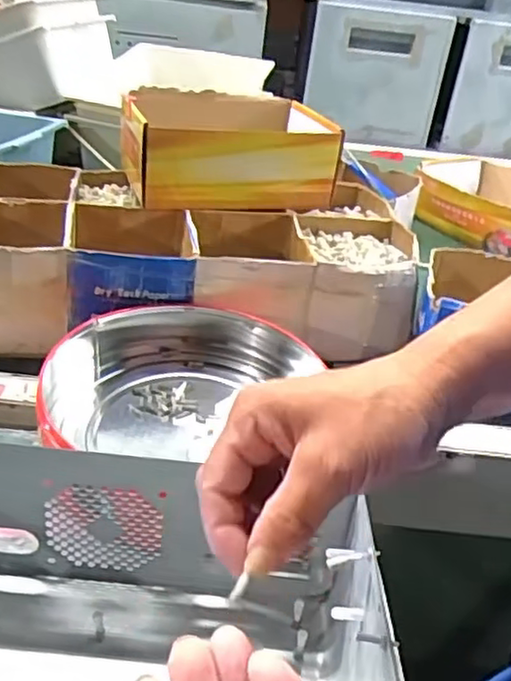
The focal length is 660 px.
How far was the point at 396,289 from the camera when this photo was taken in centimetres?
68.5

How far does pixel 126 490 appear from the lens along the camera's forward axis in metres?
0.408

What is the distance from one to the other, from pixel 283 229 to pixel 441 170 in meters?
0.501

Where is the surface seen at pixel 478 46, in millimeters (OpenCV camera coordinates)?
(504, -664, 1490)

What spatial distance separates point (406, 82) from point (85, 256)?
119.3 cm

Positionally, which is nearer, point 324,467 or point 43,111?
point 324,467

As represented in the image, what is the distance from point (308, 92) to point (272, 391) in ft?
4.603

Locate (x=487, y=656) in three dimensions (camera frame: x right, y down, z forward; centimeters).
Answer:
(45.3, 61.8, 133.5)

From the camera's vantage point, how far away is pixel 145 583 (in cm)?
44.9

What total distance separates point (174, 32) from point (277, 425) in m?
1.395

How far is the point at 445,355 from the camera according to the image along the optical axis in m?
0.273

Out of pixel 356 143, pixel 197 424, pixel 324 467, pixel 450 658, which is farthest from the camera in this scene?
pixel 356 143

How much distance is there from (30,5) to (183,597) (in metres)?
0.910

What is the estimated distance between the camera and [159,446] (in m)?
0.579

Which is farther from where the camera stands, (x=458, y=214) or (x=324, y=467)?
(x=458, y=214)

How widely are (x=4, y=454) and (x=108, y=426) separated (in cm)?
18.8

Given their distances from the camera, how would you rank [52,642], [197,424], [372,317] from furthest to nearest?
[372,317]
[197,424]
[52,642]

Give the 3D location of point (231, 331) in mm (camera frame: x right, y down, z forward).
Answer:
(-26, -10, 709)

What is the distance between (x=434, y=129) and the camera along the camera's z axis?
159.6 cm

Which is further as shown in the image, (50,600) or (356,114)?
(356,114)

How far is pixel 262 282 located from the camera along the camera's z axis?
655 mm

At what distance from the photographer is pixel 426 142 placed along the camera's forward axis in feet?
5.276

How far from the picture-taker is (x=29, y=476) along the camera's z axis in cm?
40.1
